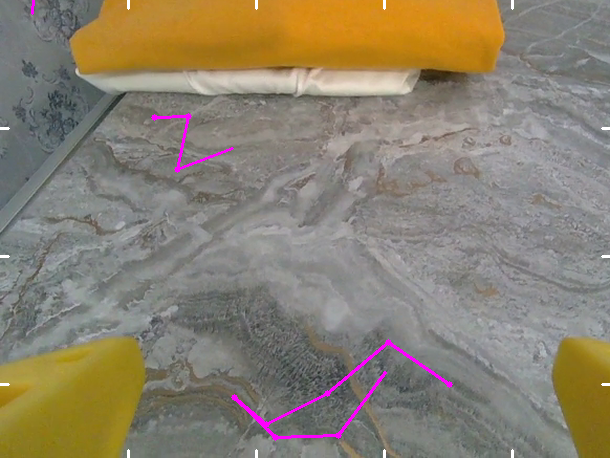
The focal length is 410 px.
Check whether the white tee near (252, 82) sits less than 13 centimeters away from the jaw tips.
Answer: No
